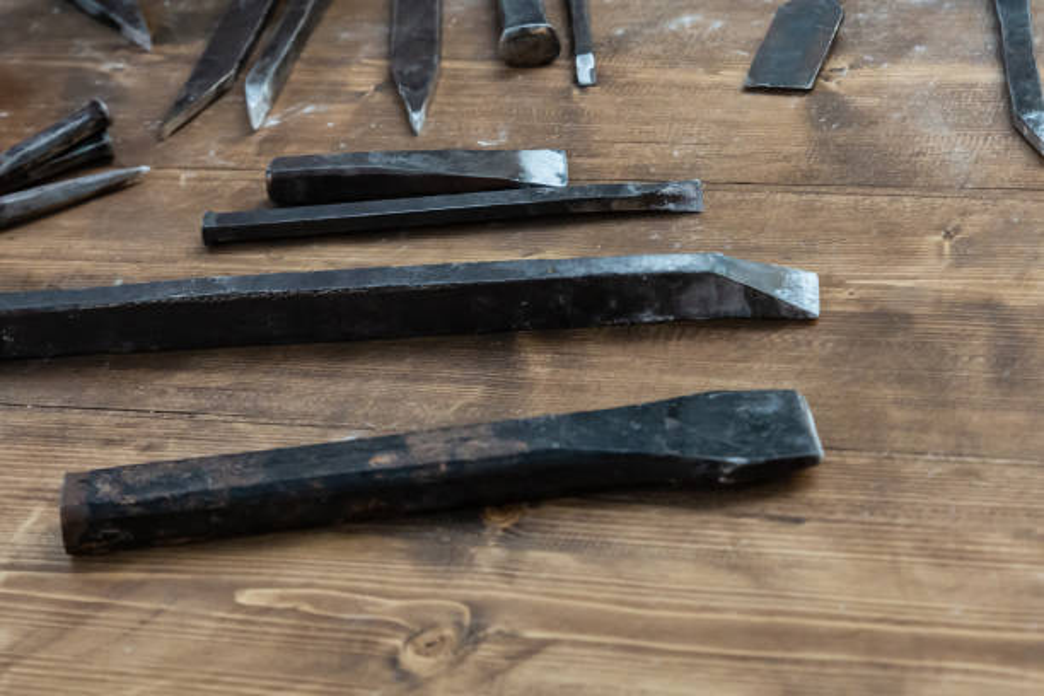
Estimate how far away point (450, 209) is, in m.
0.765
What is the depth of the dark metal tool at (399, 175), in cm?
78.3
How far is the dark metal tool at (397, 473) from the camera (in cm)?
65.2
